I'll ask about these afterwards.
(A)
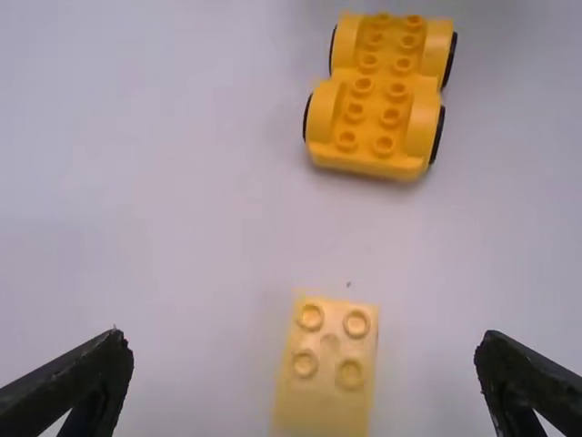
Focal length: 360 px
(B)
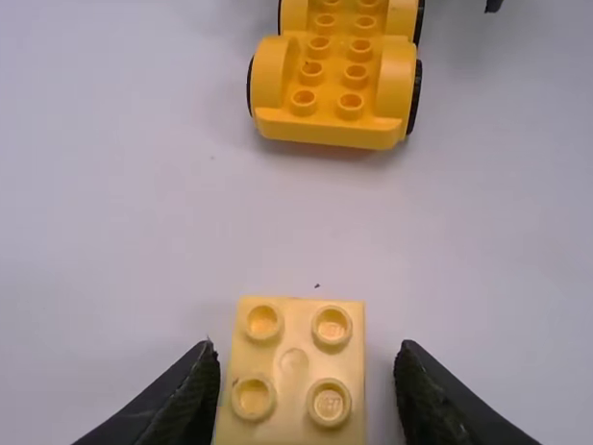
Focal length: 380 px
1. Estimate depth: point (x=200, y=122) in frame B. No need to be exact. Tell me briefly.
About 159 millimetres from the camera.
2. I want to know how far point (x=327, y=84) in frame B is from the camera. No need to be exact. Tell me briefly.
Close to 135 millimetres.
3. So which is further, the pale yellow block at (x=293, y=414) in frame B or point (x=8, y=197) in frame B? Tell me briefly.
point (x=8, y=197) in frame B
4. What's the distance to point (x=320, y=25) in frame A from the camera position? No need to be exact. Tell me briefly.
I'd estimate 224 millimetres.
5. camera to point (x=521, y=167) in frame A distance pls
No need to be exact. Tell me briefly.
Roughly 164 millimetres from the viewpoint.
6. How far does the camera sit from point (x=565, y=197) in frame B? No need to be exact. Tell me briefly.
Maybe 127 millimetres.
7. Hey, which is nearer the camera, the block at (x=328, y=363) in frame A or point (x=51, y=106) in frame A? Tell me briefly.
The block at (x=328, y=363) in frame A is closer.
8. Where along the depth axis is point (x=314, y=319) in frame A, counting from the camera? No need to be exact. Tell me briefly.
Its depth is about 128 millimetres.
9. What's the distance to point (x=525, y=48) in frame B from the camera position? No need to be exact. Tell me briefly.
I'd estimate 172 millimetres.
